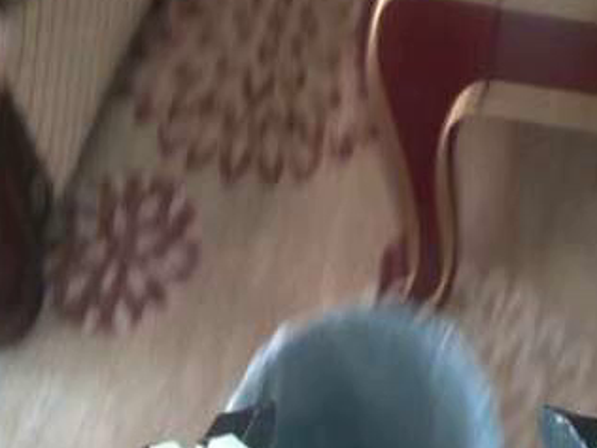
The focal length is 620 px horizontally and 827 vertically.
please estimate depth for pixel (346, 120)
105.5 centimetres

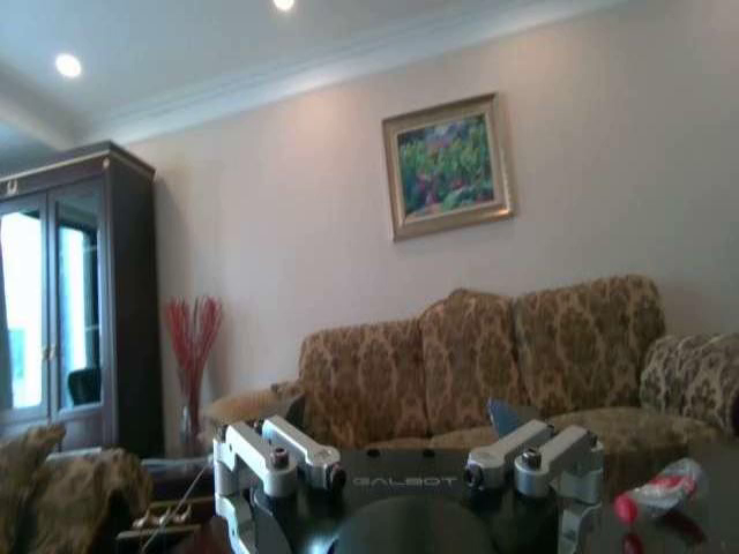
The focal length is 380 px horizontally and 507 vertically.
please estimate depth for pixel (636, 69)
240.7 centimetres

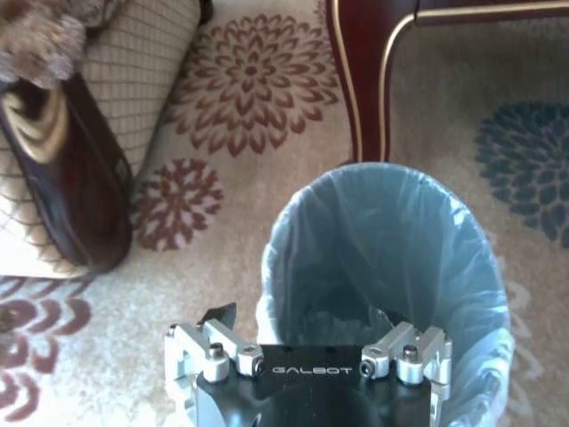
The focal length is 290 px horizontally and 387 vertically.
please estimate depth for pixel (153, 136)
86.9 centimetres

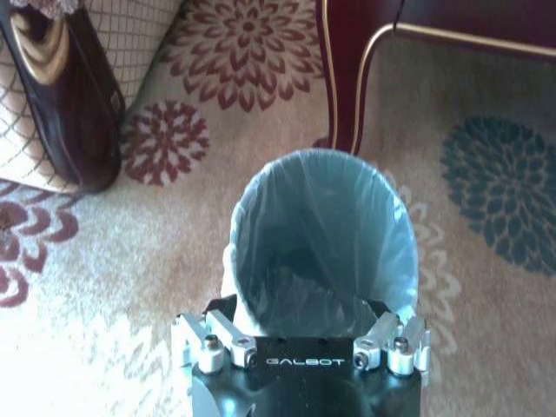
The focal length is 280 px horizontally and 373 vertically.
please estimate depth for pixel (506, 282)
59.8 centimetres

